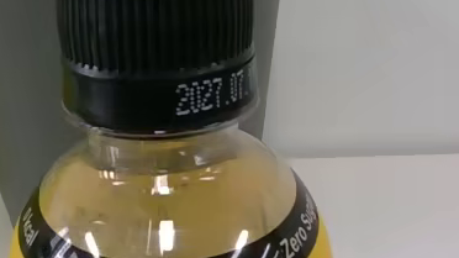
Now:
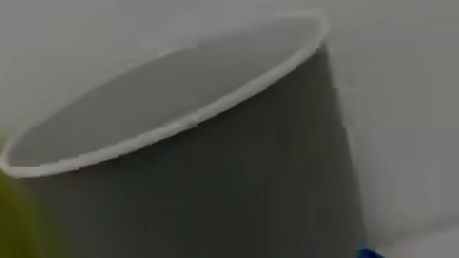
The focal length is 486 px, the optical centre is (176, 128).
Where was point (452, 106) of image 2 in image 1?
[370, 45]
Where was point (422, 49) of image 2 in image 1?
out of view
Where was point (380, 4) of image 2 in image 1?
out of view
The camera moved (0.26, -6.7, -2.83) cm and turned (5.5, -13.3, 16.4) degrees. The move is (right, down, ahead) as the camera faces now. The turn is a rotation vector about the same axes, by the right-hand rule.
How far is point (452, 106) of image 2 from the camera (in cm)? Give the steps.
Same point in image 1: (370, 45)
Lens distortion: small
With the camera's turn undone = (370, 45) rotated by (-5.5, 13.3, -16.4) degrees = (480, 11)
Parallax in y = 11 - 106 = -95 px
Pixels from centre = 11 - 128 = -117 px
Depth = (focal length · move down - pixels from centre · move ahead) / parallax = (486 · (-6.7) - (-117) · (-2.83)) / (-95) = (-3256.2 - 331.11) / (-95) = -3587.31 / (-95) = 37.8 cm
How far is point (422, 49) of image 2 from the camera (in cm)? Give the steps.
Same point in image 1: out of view, so can't triangulate
Depth ≈ 35.5 cm
